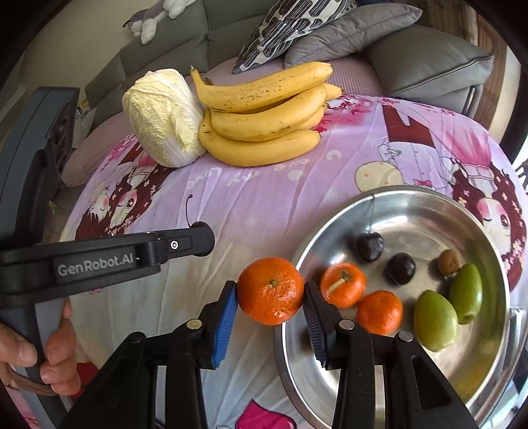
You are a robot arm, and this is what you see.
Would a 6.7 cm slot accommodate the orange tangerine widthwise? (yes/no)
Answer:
Yes
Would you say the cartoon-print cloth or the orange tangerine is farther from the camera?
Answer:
The cartoon-print cloth
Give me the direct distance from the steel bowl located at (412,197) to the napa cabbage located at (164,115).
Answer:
Around 29.8 cm
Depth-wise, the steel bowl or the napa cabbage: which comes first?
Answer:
The steel bowl
